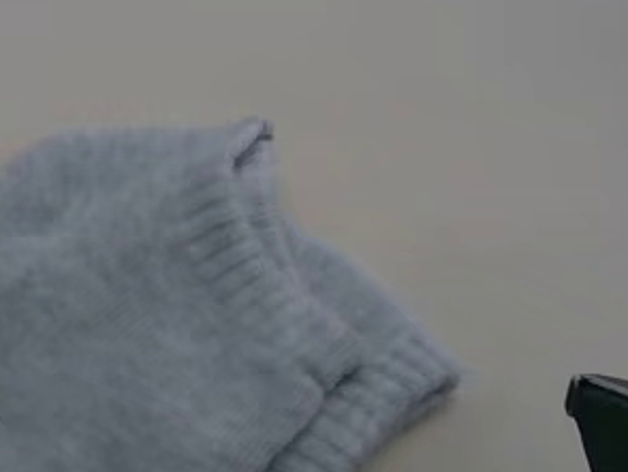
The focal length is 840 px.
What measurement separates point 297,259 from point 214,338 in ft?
0.077

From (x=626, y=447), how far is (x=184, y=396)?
89 millimetres

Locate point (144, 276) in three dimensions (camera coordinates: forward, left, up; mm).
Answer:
(173, 36, -8)

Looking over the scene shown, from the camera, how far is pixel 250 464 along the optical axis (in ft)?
0.494

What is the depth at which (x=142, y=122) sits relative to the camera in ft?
0.675

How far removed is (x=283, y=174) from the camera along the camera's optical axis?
7.49 inches

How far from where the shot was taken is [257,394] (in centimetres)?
15.9

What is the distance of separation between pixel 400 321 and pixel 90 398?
6.3cm

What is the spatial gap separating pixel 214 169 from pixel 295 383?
47 millimetres

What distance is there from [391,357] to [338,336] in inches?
0.43

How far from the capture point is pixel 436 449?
153 millimetres

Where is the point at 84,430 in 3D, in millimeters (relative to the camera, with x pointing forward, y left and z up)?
(156, 45, -38)

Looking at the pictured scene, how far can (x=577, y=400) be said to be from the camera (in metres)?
0.101

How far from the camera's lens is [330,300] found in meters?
0.170

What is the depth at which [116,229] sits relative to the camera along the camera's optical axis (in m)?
0.176

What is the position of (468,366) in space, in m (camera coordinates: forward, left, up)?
(0.162, -0.029, -0.025)

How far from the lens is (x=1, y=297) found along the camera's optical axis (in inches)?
6.84

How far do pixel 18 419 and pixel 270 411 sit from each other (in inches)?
1.99
